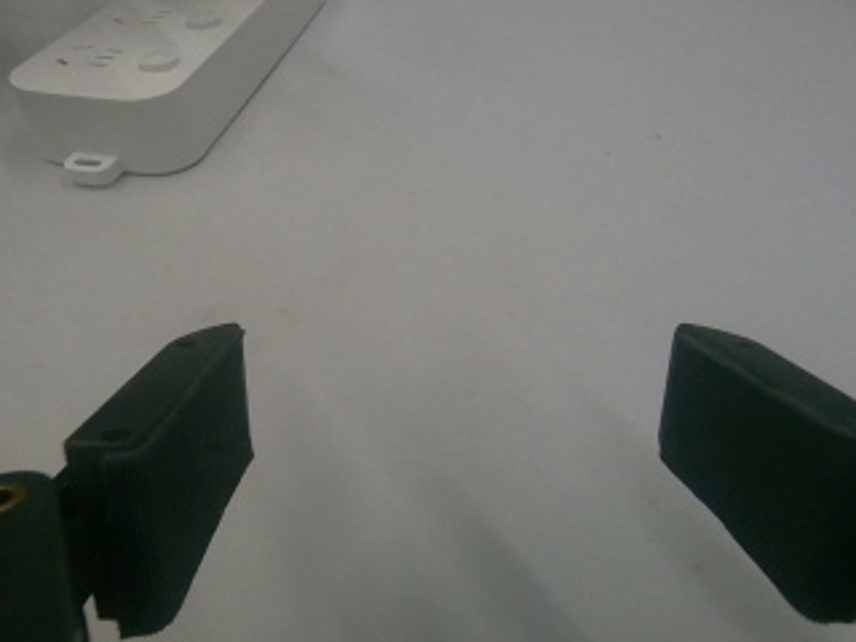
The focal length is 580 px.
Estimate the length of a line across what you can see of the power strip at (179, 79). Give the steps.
Physical span ≈ 11.7 cm
Edge pixels: (22, 111), (280, 60)
Span in pixels = √((280 − 22)² + (111 − 60)²) = 263 px
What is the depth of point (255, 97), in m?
0.269
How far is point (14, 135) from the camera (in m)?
0.246
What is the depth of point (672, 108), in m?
0.265
